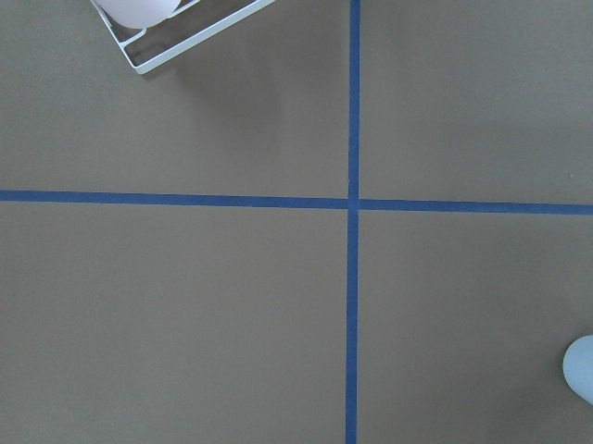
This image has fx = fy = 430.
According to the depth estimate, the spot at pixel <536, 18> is 41.9 centimetres from the camera.
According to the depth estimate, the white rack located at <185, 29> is 41.2 centimetres from the camera.
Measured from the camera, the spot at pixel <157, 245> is 39.9 centimetres away.
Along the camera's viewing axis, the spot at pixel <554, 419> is 39.2 centimetres out.
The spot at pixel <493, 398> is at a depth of 39.3 centimetres.
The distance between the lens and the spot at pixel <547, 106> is 41.3 centimetres.
